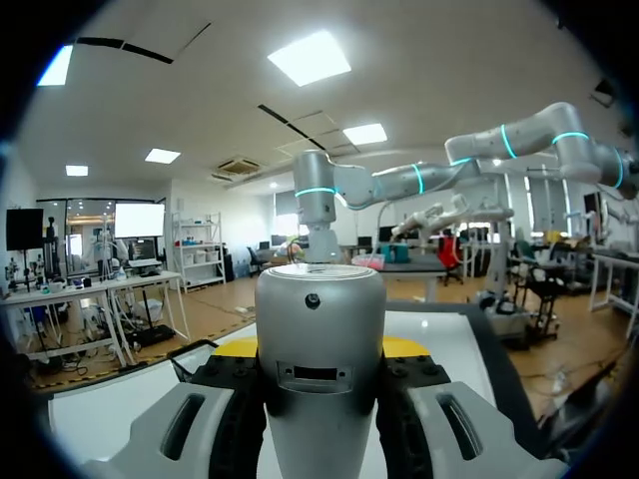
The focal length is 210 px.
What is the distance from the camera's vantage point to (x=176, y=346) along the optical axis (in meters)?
1.58

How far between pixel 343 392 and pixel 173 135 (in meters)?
3.53

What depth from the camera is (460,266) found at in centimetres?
390.0

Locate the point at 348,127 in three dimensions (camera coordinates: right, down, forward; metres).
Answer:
(0.373, -1.802, 2.813)

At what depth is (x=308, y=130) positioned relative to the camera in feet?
9.36

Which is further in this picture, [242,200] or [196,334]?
[242,200]

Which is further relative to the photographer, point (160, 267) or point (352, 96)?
point (352, 96)

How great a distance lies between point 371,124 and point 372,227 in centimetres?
249.2

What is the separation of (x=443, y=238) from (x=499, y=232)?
2215mm

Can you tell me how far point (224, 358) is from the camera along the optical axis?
2.93 inches

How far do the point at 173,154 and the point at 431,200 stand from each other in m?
5.21

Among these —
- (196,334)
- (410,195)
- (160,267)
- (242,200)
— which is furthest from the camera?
(242,200)

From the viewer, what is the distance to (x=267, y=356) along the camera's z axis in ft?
0.23

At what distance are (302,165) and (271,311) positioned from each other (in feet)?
1.58

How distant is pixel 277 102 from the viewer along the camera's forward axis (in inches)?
80.90

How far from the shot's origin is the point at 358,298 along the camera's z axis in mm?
70

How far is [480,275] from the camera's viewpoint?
12.237 feet

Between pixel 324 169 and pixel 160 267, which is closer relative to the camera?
pixel 324 169

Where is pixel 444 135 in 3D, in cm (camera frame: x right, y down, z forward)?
(200.6, -185.7, 274.2)

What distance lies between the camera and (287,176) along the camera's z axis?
4.63 metres

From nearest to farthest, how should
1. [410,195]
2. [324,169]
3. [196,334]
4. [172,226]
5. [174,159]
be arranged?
[324,169]
[410,195]
[196,334]
[174,159]
[172,226]

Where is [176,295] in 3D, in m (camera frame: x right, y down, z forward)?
(-2.930, 0.976, 3.367)

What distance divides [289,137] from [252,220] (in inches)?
123.91
